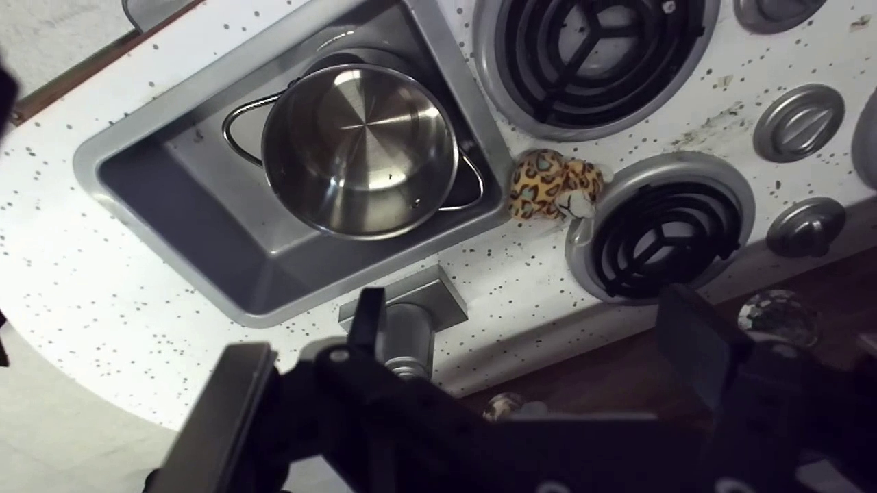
Which of the burner located at (662, 235) or the faucet located at (410, 342) has the larger y coordinate if y increases downward in the image?

the faucet

If only the left half of the picture were kept, would the part of the sink located at (199, 213) be cropped out?

no

Pulling the burner located at (662, 235) toward the side edge of the photo it's farthest from: left or right?

left

Splitting the image with a vertical line between the faucet located at (410, 342) and the burner located at (662, 235), is the burner located at (662, 235) in the right or left part?

right

